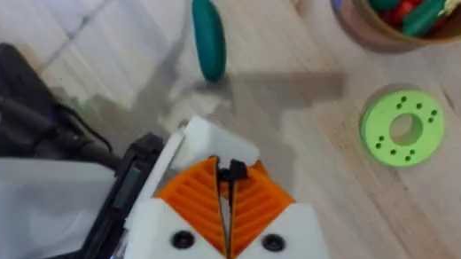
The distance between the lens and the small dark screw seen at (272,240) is one hundred thirty-nine millimetres.
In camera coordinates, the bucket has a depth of three hundred seven millimetres.
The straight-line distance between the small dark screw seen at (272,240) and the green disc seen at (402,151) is three hundred millimetres.
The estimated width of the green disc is ninety millimetres.
